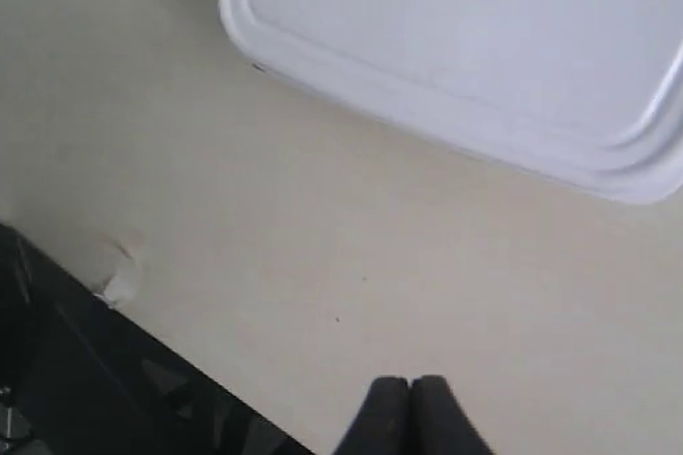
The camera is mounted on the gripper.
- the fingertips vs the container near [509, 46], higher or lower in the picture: lower
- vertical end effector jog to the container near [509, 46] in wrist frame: up by 0.060 meters
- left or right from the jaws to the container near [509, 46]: right
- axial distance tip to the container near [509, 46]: 0.109 meters
